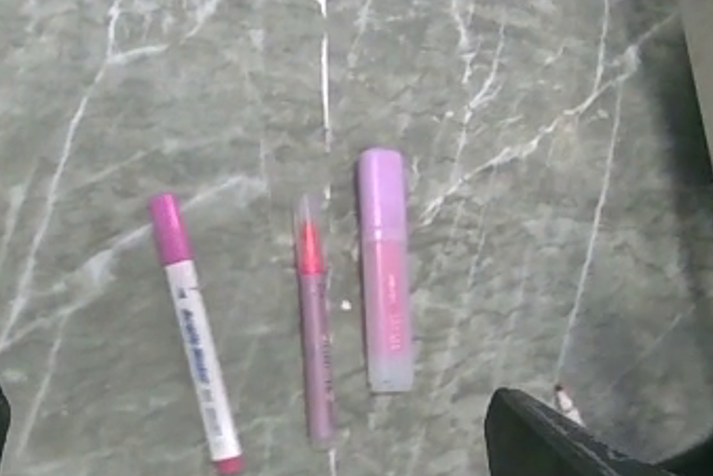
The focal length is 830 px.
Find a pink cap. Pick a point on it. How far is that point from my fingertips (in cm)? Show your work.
Where the fingertips would meet: pixel (245, 404), depth ~ 14.9 cm
Pink cap: pixel (170, 231), depth ~ 35.8 cm
Forward = object depth - fingertip depth = 35.8 - 14.9 = 20.9 cm
Right of the fingertips ~ -4.1 cm
Down from the fingertips ~ -5.0 cm
Straight-line distance = sqrt(forward**2 + right**2 + down**2) = sqrt(20.9**2 + (-4.1)**2 + (-5.0)**2) = 21.9 cm
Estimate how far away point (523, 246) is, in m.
0.461
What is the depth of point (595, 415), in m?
0.468
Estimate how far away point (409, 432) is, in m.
0.408
